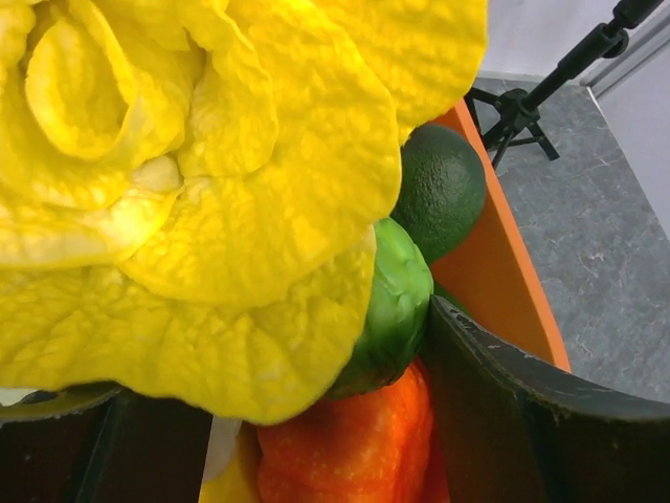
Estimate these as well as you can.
Question: From this vantage point, how far off is the orange toy vegetable seen at (351, 441)?
Answer: ~15.4cm

Question: From this vantage point, how far off is the green pepper seen at (399, 304)?
Answer: ~12.4cm

Question: From this vantage point, how far off is point (72, 100)?
Answer: ~8.1cm

